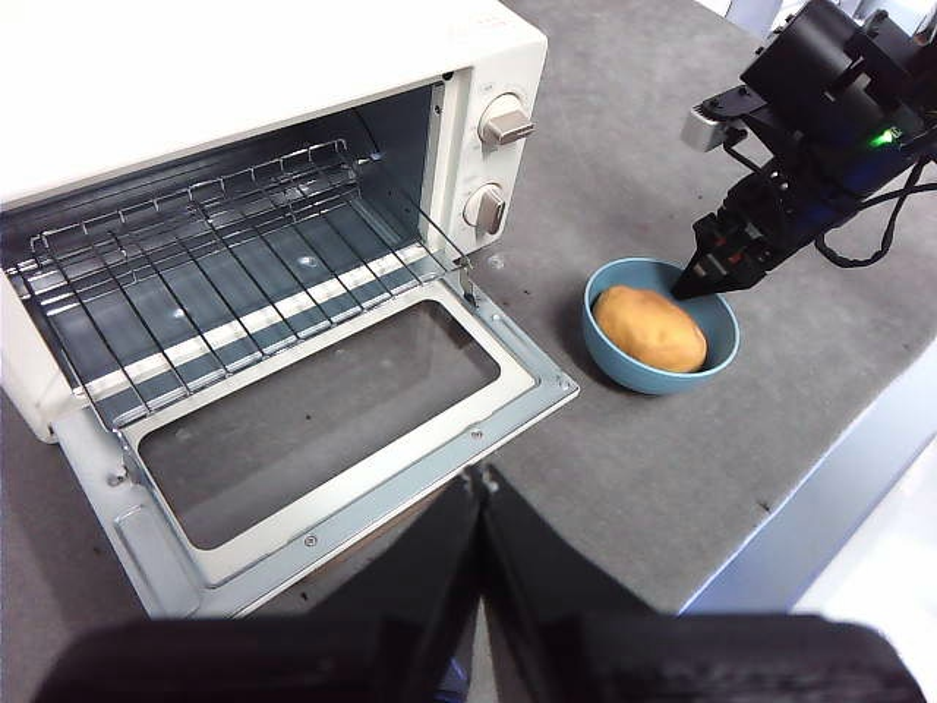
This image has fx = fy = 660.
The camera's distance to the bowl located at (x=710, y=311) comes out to fifty-two centimetres.
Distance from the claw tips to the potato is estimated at thirty-nine centimetres.
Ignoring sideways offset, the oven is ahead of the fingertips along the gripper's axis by thirty-two centimetres.
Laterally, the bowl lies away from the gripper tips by eighteen centimetres right.
